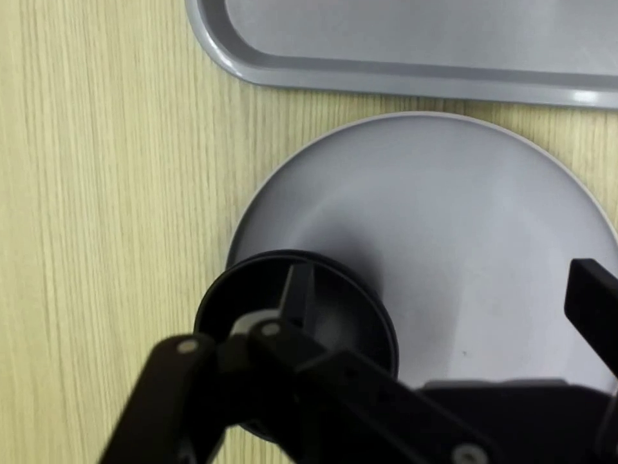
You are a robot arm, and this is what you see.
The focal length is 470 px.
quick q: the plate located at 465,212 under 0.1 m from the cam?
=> No.
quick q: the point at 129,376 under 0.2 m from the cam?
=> No.
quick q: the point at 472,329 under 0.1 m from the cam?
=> No.
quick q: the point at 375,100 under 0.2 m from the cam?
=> No.
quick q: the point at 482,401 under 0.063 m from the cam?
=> No.
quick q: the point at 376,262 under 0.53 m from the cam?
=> Yes.
